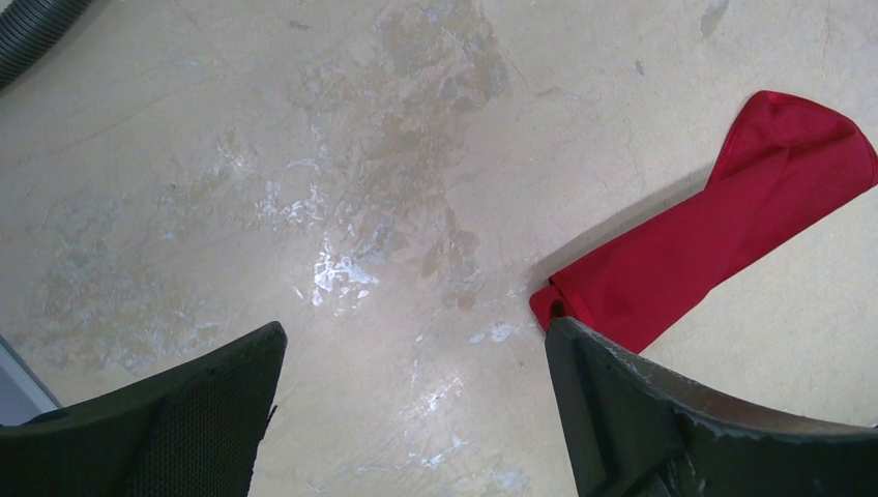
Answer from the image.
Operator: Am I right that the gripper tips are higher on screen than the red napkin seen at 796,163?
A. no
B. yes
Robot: A
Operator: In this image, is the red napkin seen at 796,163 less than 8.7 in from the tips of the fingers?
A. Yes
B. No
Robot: B
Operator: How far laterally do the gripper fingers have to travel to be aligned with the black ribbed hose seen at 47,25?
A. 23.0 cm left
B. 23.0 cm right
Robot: A
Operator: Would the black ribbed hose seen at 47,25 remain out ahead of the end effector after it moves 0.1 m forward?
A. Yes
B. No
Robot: A
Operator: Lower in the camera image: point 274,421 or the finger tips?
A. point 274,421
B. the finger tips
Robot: A
